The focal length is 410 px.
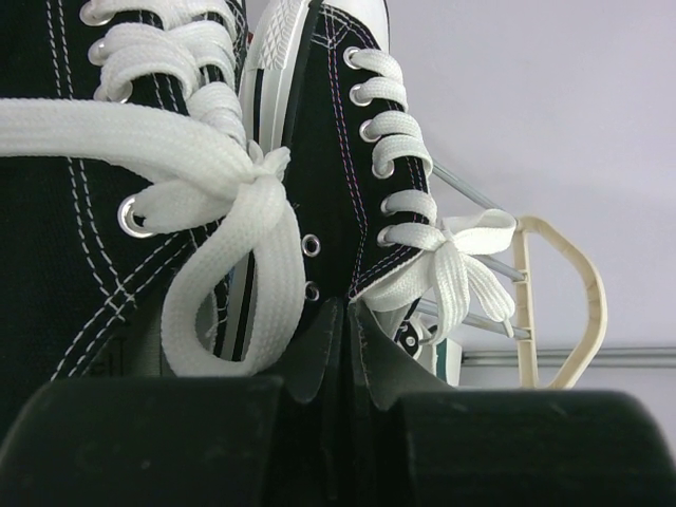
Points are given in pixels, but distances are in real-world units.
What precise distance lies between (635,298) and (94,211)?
743mm

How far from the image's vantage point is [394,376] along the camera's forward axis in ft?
0.255

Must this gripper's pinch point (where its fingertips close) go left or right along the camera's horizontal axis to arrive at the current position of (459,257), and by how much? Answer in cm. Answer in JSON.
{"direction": "right", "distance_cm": 3.9}

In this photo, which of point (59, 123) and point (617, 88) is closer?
point (59, 123)

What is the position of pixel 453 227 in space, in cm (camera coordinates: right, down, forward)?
(4.0, -1.0, 14.9)

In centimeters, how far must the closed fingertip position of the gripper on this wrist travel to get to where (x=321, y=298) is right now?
1.1

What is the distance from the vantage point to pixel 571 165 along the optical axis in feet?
1.383

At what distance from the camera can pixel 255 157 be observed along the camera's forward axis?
98 mm

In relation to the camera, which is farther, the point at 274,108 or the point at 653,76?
the point at 653,76

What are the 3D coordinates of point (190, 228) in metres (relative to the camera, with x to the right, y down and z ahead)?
(-0.033, -0.005, 0.088)

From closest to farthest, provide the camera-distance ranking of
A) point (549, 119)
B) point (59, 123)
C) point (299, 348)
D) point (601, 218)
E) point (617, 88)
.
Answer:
point (59, 123), point (299, 348), point (617, 88), point (549, 119), point (601, 218)

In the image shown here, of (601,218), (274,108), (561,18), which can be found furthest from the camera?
(601,218)

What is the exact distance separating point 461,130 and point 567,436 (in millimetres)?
416

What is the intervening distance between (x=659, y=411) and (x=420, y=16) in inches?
31.40

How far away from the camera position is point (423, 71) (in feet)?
1.184

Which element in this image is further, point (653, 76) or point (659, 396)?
point (659, 396)

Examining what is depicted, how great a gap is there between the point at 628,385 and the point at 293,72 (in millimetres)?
896

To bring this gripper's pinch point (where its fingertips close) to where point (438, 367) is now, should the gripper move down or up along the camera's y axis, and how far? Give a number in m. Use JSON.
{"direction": "down", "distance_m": 0.200}

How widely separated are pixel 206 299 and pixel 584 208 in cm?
49.7

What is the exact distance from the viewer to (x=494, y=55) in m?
0.337

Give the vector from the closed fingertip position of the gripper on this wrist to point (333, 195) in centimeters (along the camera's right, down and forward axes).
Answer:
(-0.5, -4.0, 0.2)

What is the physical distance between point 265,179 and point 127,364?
86mm

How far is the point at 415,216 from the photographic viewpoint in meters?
0.148

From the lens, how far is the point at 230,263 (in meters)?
0.083

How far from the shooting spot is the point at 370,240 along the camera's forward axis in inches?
5.93

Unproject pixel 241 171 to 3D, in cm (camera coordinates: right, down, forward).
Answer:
(-2.1, -1.7, 8.3)

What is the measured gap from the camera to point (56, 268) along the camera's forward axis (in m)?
0.081
